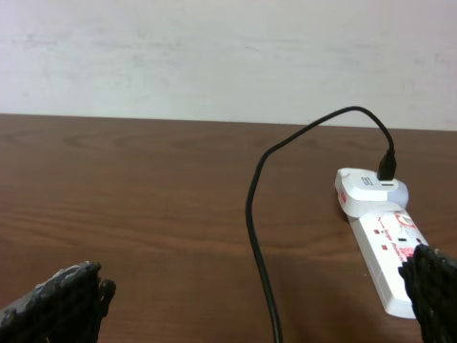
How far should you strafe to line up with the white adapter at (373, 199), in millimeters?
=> Should be 147 millimeters to the right.
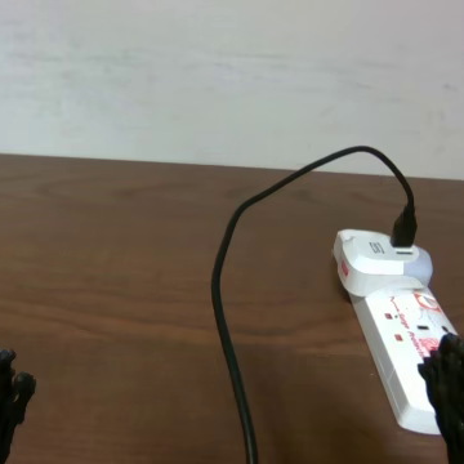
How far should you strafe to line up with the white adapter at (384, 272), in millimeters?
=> Should be 145 millimeters to the right.
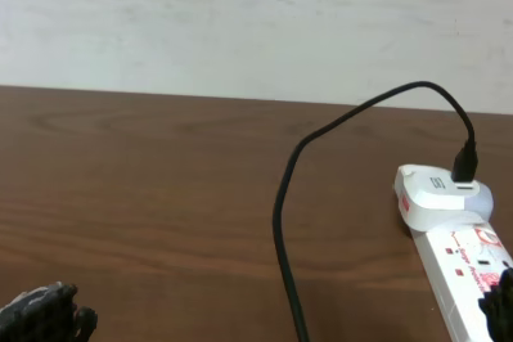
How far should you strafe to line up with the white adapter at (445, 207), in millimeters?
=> Should be 144 millimeters to the right.
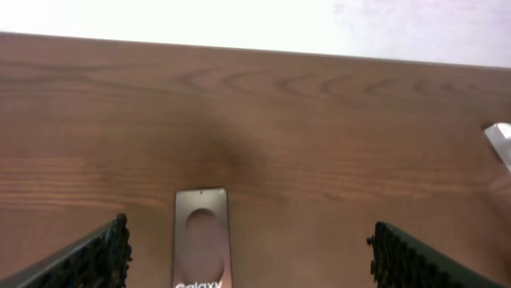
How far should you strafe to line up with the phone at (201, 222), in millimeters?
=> Should be 79 millimeters to the left.
